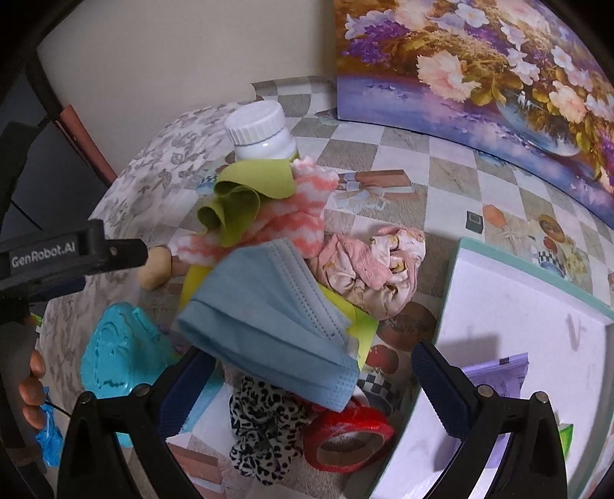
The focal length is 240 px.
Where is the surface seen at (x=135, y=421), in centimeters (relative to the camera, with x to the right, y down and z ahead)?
(-5.3, 4.5, 4.5)

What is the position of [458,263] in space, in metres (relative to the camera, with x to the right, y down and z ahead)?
(0.128, -0.006, 0.176)

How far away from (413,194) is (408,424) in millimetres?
210

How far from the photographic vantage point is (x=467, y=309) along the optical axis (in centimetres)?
16.0

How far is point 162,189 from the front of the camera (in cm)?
30.6

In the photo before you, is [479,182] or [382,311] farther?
[479,182]

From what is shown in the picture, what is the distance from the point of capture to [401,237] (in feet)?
0.57

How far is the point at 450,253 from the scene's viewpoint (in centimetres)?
18.6

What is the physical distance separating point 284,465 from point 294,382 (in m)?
0.07

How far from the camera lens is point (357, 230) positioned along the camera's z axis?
0.21m

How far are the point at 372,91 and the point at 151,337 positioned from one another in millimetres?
366

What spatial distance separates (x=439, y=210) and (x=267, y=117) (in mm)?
182

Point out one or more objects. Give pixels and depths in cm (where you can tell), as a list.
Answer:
- tray [453,276]
- blue face mask [269,326]: 9.6 cm
- yellow sheet [361,326]: 14.9 cm
- leopard scrunchie [265,434]: 13.0 cm

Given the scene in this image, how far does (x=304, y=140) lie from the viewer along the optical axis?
293 mm

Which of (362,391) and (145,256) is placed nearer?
(145,256)

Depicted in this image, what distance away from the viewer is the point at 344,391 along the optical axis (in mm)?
105

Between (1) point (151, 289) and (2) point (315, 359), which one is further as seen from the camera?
(1) point (151, 289)

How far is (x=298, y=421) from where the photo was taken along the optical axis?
120 mm
